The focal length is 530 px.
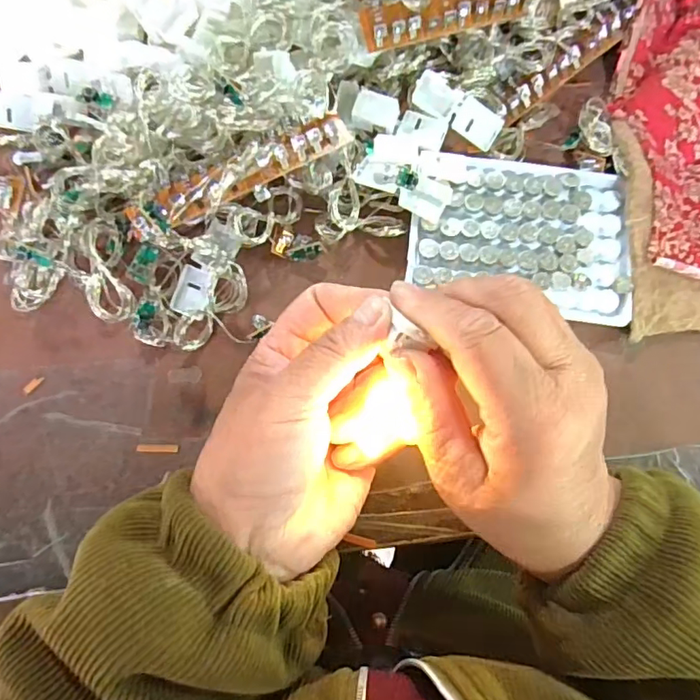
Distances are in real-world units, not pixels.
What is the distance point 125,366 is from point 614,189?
303mm

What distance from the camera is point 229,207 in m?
0.302

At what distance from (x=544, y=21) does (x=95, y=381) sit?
13.01 inches

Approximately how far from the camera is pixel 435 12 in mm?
304

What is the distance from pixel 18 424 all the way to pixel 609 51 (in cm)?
41.5

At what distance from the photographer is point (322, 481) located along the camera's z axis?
0.694ft

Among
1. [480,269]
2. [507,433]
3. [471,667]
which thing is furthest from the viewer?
[480,269]

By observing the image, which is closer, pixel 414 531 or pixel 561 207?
pixel 414 531

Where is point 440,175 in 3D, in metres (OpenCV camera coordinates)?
(0.053, -0.099, 0.312)

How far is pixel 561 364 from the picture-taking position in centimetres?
17.8

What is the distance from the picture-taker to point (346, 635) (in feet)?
1.028

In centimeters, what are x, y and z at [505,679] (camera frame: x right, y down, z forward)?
(6.2, 13.2, 19.8)

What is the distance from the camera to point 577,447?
17.0cm

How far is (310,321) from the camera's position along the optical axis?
232 millimetres

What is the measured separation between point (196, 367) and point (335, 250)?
10.5cm

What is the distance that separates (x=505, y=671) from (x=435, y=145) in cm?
27.3

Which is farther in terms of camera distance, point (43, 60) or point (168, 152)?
point (43, 60)

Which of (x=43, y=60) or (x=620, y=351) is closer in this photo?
(x=620, y=351)

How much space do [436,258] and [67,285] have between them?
0.210 metres

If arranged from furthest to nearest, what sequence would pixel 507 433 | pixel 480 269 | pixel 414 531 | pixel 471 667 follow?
pixel 480 269 > pixel 414 531 > pixel 471 667 > pixel 507 433

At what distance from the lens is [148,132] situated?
0.961 ft

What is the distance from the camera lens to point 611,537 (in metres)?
0.194

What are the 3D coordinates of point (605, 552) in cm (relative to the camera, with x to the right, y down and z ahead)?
(9.9, 7.8, 19.2)
